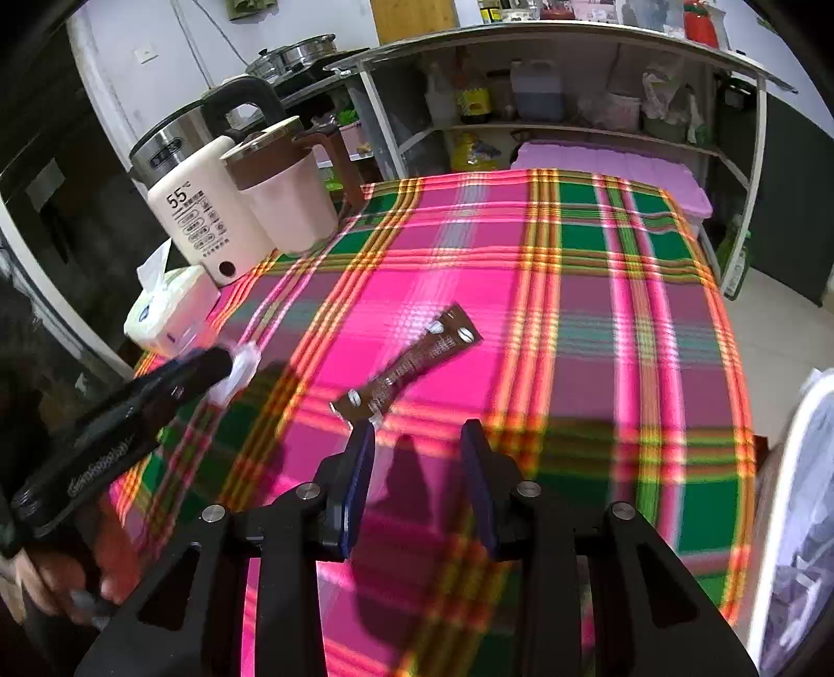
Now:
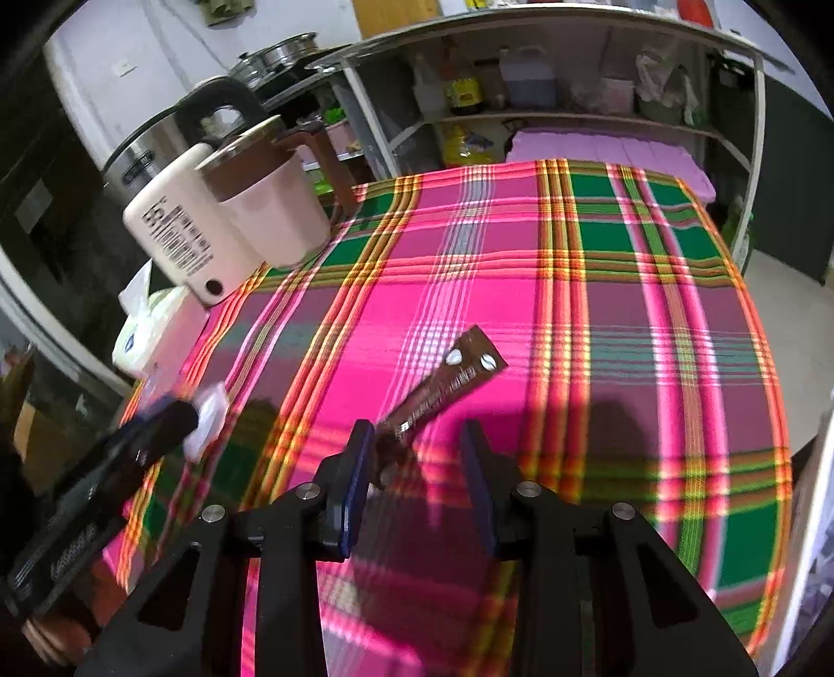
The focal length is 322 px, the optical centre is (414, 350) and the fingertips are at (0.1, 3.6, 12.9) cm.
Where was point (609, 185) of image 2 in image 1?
[593, 193]
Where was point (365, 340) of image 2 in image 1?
[362, 317]
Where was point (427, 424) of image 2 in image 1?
[409, 383]
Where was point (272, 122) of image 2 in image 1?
[292, 122]
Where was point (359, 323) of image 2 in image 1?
[358, 302]
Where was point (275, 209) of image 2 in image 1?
[291, 200]
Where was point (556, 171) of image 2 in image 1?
[546, 179]
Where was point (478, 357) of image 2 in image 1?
[457, 330]
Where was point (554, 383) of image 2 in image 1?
[522, 355]
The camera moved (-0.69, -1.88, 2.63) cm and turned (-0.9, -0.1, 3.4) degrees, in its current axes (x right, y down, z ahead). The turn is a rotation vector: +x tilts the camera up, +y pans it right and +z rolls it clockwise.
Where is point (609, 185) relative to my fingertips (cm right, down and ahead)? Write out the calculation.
Same point in image 1: (593, 193)
Lens distortion: too large to triangulate
Depth by eye ≈ 20.9 cm
Right of the camera ≈ 16.5 cm
Down from the camera ≈ -14.1 cm
From the fingertips = (right, down, depth) - fingertips = (16.5, -14.1, 20.9) - (0.1, 3.6, 12.9) = (16.4, -17.7, 8.0) cm
Between the fingers? no
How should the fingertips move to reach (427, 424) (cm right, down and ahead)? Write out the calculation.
Same point in image 1: (409, 383)
Lens distortion: small
Without the rotation = (409, 383) rotated by (0.9, 0.1, -3.4) degrees = (411, 378)
Parallax in y = 378 - 424 = -46 px
Pixels from centre = 378 - 350 = 28 px
Depth = (focal length × move down - pixels from centre × move ahead) / parallax = (322 × (-1.88) - 28 × 2.63) / (-46) = (-605.36 - 73.64) / (-46) = -679 / (-46) = 14.8 cm
Right of the camera = (x - centre x) × depth / focal length = (427 - 414) × 14.8 / 322 = 0.6 cm
Down from the camera = (y - centre y) × depth / focal length = (424 - 350) × 14.8 / 322 = 3.4 cm
From the fingertips = (right, down, depth) - fingertips = (0.6, 3.4, 14.8) - (0.1, 3.6, 12.9) = (0.5, -0.2, 1.9) cm
Between the fingers? no
